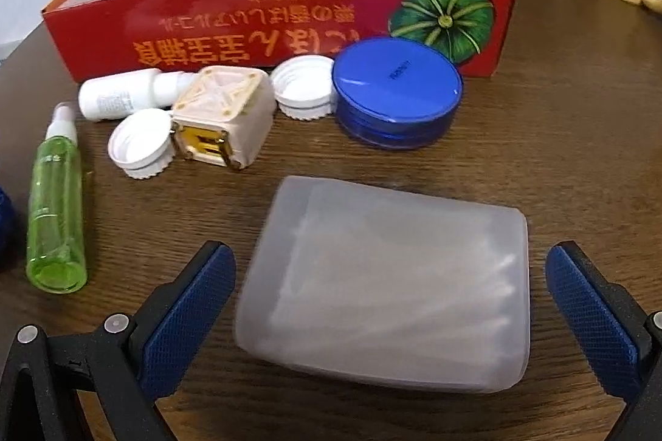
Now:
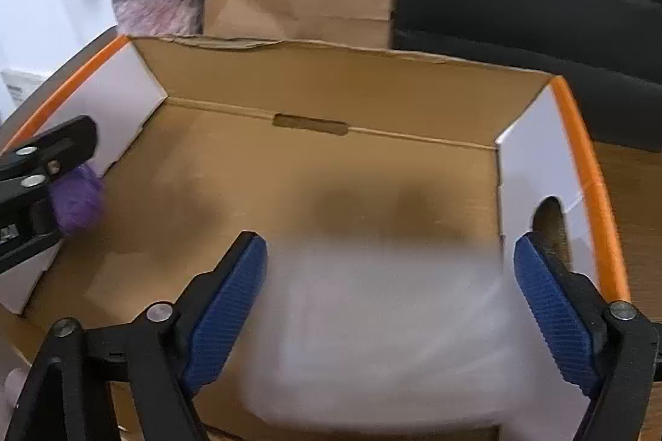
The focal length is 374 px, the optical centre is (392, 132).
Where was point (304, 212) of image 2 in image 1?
out of view
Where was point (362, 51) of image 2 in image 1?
out of view
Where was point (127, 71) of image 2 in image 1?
out of view
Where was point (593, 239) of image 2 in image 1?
out of view
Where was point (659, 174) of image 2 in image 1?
out of view
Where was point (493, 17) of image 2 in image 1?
out of view
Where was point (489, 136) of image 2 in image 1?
out of view
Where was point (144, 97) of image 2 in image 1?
out of view
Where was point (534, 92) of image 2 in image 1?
out of view
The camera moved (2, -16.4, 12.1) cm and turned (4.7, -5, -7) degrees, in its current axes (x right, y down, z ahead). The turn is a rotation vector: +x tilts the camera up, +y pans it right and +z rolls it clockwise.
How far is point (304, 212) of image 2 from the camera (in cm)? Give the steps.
Same point in image 1: out of view, so can't triangulate
Depth by eye ≈ 21.5 cm
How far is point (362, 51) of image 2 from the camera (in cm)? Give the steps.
Same point in image 1: out of view, so can't triangulate
Depth by eye ≈ 22.7 cm
